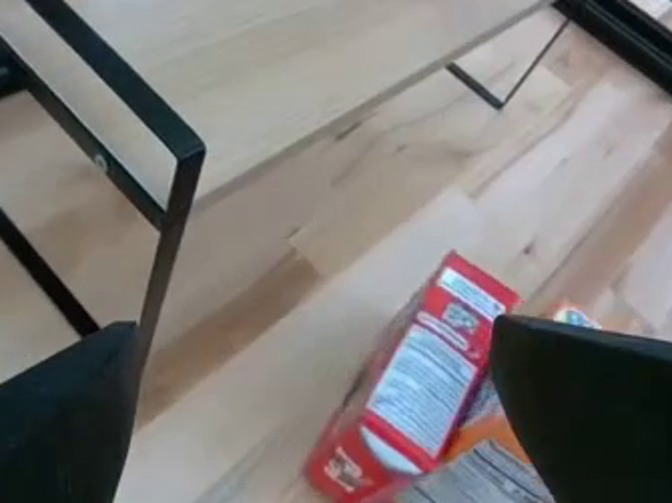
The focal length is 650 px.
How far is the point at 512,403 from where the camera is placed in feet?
0.34

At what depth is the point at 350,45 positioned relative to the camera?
0.991 feet

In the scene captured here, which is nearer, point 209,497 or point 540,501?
point 540,501

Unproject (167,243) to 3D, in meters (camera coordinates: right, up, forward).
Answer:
(-0.060, 0.003, 0.227)

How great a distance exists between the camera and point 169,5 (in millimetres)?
273

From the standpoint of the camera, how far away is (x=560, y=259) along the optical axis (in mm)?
495

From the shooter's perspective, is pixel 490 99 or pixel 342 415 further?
pixel 490 99

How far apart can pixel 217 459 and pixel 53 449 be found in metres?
0.27

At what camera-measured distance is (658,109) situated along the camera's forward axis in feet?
2.16

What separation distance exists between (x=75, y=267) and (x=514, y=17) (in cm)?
28.2

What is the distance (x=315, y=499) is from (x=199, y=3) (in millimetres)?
246

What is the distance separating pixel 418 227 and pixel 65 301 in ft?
0.79

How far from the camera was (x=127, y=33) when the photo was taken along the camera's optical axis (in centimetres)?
25.5

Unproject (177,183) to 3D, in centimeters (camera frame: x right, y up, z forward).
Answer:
(-5.0, 2.1, 20.0)

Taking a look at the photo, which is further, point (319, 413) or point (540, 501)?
point (319, 413)

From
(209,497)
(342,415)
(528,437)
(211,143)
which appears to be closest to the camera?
(528,437)

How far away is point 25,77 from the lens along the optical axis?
234mm

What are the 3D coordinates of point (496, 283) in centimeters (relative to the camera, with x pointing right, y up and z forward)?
(8.2, -1.7, 35.4)

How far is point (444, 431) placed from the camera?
290mm

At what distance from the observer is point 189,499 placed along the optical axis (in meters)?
0.31

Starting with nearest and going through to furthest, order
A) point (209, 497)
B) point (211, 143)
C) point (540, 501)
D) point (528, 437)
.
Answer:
point (528, 437) < point (211, 143) < point (540, 501) < point (209, 497)

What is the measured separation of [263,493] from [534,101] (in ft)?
1.41

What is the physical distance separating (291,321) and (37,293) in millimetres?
144
